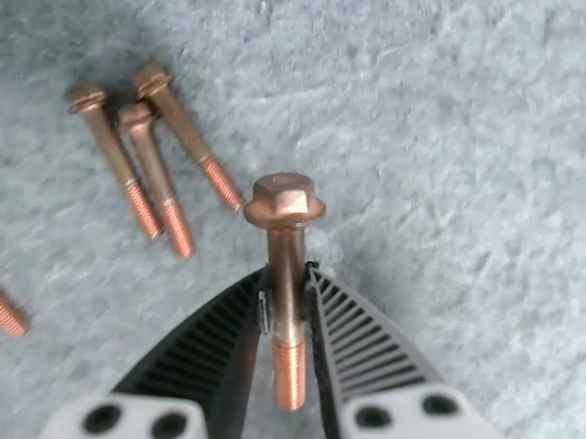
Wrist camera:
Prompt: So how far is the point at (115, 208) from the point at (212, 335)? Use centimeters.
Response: roughly 12.5 centimeters

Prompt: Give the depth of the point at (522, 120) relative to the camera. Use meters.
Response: The point at (522, 120) sits about 0.214 meters away.

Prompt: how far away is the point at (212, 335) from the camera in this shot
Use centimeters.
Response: Approximately 10.2 centimeters.

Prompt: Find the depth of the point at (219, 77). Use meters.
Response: The point at (219, 77) sits about 0.196 meters away.

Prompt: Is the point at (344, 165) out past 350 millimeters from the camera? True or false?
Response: false

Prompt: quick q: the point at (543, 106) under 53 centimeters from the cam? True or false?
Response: true

